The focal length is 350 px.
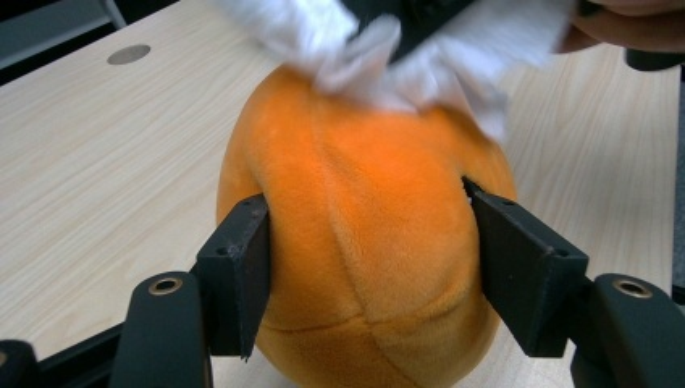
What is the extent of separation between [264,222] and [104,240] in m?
0.192

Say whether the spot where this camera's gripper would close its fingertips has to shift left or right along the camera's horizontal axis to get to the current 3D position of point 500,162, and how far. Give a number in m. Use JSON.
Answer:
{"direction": "right", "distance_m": 0.037}

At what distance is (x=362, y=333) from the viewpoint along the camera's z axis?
0.252 feet

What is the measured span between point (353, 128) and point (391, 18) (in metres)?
0.030

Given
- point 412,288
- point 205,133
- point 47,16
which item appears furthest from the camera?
point 47,16

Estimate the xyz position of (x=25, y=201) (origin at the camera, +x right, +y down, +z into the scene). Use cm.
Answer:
(-22.8, 0.6, 25.0)

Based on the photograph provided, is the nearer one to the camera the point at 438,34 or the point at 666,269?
the point at 438,34

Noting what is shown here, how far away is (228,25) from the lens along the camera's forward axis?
425 mm

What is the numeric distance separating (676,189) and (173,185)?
0.312m

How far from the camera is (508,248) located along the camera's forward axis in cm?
7.9

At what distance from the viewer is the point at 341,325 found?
0.078 meters

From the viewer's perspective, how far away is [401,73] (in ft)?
0.307

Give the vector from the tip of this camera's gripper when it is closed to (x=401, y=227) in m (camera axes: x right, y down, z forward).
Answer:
(0.002, 0.001, -0.036)

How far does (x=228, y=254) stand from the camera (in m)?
0.065

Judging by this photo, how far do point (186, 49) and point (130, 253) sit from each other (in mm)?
274

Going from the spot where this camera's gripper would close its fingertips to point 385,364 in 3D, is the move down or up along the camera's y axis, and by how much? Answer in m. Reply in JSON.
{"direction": "down", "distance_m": 0.032}

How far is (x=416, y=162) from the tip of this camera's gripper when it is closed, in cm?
3.6

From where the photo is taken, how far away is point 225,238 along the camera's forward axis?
0.071 metres

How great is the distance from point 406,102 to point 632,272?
0.163 m

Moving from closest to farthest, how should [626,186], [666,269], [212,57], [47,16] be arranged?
[666,269]
[626,186]
[212,57]
[47,16]

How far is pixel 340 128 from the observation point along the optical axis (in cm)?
8.0

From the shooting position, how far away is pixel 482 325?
0.292ft

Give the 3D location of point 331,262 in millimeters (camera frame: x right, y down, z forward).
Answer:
(-2, 15, 77)

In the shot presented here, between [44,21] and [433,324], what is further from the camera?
[44,21]

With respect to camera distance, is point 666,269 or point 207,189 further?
point 207,189

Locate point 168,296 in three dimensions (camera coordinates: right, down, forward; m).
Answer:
(-0.030, 0.018, 0.061)

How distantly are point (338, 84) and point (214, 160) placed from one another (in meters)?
0.197
